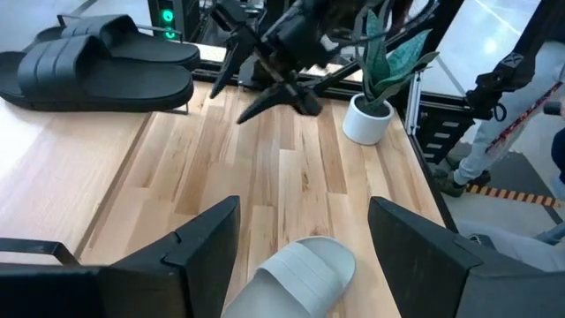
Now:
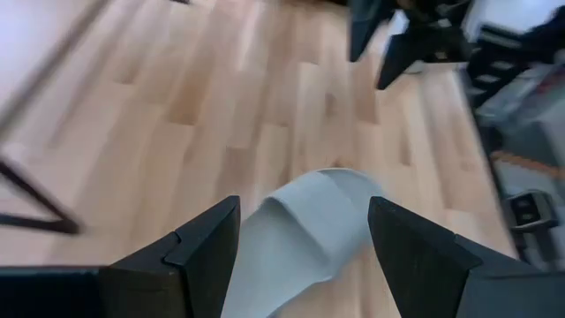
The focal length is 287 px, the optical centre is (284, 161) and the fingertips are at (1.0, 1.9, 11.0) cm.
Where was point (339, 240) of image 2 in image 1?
[316, 298]
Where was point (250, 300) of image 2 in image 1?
out of view
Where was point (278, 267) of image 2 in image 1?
out of view
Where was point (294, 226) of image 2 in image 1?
[281, 290]
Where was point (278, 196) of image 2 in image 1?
[266, 267]
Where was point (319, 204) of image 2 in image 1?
[298, 270]
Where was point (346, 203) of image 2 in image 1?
[320, 267]
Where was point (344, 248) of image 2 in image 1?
[321, 305]
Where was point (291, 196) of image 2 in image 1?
[277, 265]
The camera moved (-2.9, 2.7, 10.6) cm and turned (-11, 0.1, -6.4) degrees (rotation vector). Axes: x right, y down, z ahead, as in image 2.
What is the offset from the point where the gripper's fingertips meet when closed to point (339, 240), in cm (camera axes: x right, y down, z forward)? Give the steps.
Same point in image 1: (316, 298)
Lens distortion: small
Without the rotation = (316, 298) rotated by (11, -0.1, 6.4) degrees = (302, 238)
Parallax in x = 302 - 339 = -37 px
Pixels from centre = 302 - 284 = 18 px
Depth = (focal length * move right - pixels from centre * move ahead) / parallax = (287 * (-2.9) - 18 * 10.6) / (-37) = (-832.3 - 190.8) / (-37) = -1023.1 / (-37) = 27.7 cm
Right of the camera = (x - centre x) * depth / focal length = (339 - 284) * 27.7 / 287 = 5.3 cm
Down from the camera = (y - centre y) * depth / focal length = (240 - 161) * 27.7 / 287 = 7.6 cm
Offset = (right, down, depth) - fingertips = (5.3, 7.6, 27.7) - (1.0, 1.9, 11.0) = (4.3, 5.7, 16.7) cm
Would closing now pinch that exact spot? no
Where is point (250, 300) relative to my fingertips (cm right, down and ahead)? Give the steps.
Same point in image 1: out of view, so can't triangulate
Depth ~ 25.9 cm
Right of the camera ~ -3.1 cm
Down from the camera ~ 12.7 cm
Offset = (right, down, depth) - fingertips = (-3.1, 12.7, 25.9) - (1.0, 1.9, 11.0) = (-4.1, 10.8, 14.9) cm
Would closing now pinch that exact spot? no
